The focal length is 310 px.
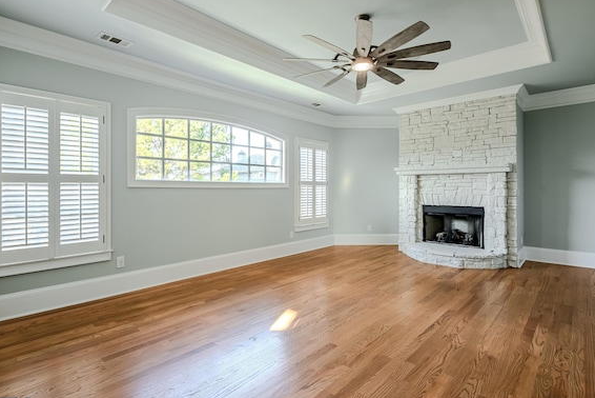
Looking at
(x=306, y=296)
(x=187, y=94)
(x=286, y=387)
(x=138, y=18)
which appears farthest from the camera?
(x=187, y=94)

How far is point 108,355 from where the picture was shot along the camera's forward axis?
240 centimetres

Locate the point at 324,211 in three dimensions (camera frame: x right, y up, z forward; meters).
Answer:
(0.60, -0.27, 6.85)

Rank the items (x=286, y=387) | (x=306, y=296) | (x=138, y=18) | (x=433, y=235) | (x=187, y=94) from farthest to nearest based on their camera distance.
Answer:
(x=433, y=235) > (x=187, y=94) > (x=306, y=296) > (x=138, y=18) > (x=286, y=387)

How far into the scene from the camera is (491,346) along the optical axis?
8.26 feet

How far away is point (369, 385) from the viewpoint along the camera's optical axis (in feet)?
6.63

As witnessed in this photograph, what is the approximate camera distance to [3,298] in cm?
302

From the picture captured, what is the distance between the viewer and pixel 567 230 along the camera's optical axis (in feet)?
17.0

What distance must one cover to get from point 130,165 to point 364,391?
357cm

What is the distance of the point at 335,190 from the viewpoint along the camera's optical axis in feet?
23.2

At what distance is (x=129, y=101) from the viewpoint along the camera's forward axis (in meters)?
3.86

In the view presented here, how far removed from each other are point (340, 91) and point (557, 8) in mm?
3026

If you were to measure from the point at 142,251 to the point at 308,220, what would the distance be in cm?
334

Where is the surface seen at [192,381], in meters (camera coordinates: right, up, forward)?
(-0.70, -1.22, 2.07)

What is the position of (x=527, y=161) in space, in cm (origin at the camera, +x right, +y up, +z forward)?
(418, 68, 554)

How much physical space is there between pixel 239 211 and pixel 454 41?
12.8 ft

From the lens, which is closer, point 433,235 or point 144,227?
point 144,227

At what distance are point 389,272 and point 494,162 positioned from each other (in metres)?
2.52

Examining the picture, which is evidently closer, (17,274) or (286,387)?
(286,387)

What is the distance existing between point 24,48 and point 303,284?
13.2ft

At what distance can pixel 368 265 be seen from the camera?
513 cm

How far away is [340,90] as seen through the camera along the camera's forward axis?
534cm

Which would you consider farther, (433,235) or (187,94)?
(433,235)
